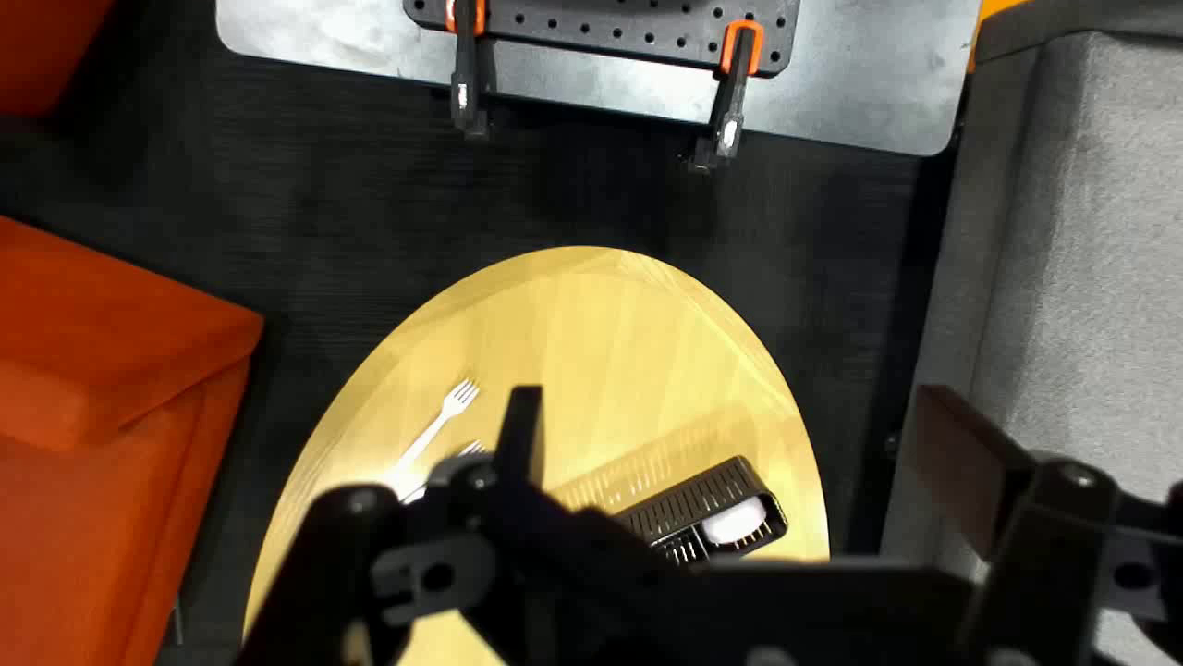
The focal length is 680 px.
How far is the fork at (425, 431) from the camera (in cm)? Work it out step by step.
Actual size: about 13.3 cm
Edges: (397, 460), (474, 384)
Apparent size = sqrt((474 - 397)^2 + (460 - 384)^2) = 108 px
Depth = focal length * actual size / apparent size = 680 * 13.3 / 108 = 83.7 cm
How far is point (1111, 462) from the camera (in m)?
1.029
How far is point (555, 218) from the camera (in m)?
1.331
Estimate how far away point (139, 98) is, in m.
1.203
